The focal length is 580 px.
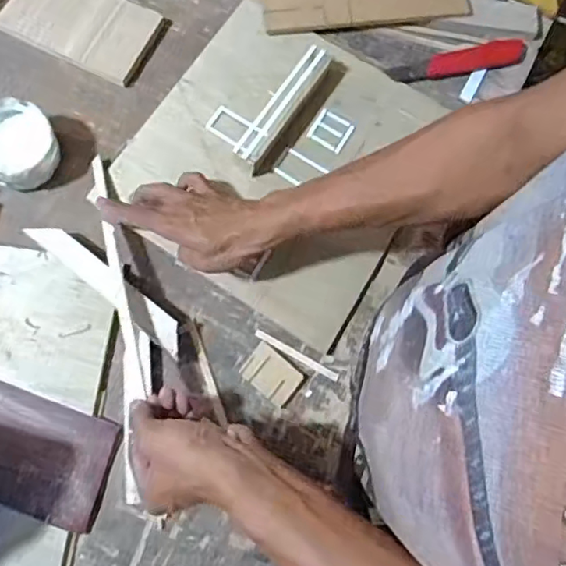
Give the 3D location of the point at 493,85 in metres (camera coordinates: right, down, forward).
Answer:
(0.261, -0.249, 0.710)

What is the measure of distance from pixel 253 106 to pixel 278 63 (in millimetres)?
69

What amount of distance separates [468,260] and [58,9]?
23.08 inches

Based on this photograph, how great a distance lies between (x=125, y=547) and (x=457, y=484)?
37.5cm

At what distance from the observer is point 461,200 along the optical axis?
0.45 m

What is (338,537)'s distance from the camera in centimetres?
42.6

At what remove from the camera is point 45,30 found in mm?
656

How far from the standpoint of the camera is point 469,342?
0.35 meters

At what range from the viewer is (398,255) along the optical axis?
2.181ft

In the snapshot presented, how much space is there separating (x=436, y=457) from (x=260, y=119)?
0.43 m

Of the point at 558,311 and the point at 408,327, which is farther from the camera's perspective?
the point at 408,327

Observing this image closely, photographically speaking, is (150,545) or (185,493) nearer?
(185,493)

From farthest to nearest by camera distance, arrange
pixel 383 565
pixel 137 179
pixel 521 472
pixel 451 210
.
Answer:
pixel 137 179 > pixel 451 210 > pixel 383 565 > pixel 521 472

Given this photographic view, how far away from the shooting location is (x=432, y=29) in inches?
27.99

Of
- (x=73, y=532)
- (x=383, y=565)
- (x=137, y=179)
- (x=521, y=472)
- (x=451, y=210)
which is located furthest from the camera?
(x=137, y=179)

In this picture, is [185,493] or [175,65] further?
[175,65]

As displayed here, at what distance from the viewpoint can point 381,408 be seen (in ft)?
1.40

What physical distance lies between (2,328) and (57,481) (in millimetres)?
158

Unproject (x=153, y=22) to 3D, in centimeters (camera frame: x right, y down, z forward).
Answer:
(-16.3, -32.9, 68.0)

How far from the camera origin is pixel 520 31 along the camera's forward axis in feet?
2.35

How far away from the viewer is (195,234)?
21.32 inches

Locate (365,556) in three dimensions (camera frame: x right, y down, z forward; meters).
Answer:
(0.053, 0.176, 0.419)

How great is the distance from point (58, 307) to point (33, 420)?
0.11 meters
